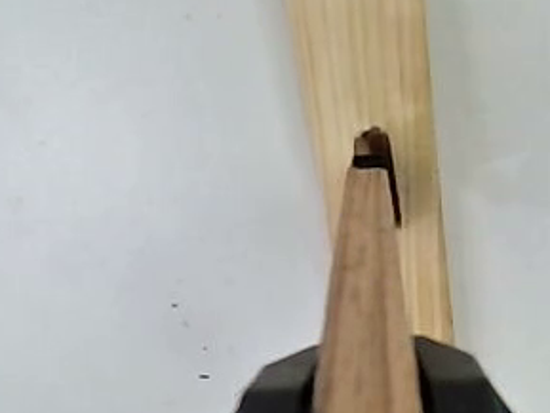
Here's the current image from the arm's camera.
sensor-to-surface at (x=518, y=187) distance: 19 cm
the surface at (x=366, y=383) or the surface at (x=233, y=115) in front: the surface at (x=366, y=383)
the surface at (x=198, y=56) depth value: 19 cm
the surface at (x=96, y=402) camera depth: 22 cm
